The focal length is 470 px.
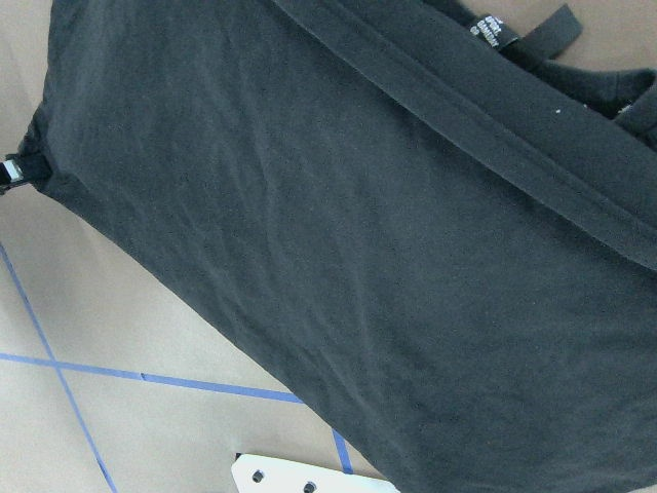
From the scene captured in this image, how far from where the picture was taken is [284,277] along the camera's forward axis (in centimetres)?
37.1

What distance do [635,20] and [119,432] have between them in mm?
631

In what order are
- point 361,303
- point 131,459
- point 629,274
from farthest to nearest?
point 131,459 → point 361,303 → point 629,274

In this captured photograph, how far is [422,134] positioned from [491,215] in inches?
2.52

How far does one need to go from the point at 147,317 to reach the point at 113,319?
0.170 ft

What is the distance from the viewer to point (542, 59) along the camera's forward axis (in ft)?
0.81

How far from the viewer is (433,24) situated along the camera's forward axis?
0.26 m

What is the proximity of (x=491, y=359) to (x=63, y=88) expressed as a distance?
15.45 inches

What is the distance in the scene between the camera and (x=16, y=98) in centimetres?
41.8

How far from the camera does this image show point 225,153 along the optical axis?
349mm

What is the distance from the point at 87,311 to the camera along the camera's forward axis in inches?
19.79

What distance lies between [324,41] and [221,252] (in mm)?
187

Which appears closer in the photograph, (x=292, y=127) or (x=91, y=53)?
(x=292, y=127)

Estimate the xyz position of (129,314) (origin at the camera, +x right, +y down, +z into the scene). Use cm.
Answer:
(-20.0, 7.0, 47.5)

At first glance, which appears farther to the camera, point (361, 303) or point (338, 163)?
point (361, 303)

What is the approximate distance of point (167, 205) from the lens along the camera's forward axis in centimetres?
39.0

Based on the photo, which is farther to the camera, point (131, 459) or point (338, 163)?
point (131, 459)

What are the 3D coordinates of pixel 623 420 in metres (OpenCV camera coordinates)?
(0.188, 0.113, 0.303)

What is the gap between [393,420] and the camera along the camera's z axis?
0.38 meters

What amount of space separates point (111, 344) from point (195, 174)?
9.92 inches

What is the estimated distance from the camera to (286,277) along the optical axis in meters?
0.37

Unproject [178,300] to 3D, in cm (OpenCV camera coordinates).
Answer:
(-13.9, 5.1, 43.6)

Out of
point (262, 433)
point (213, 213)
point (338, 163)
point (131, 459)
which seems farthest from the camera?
point (131, 459)
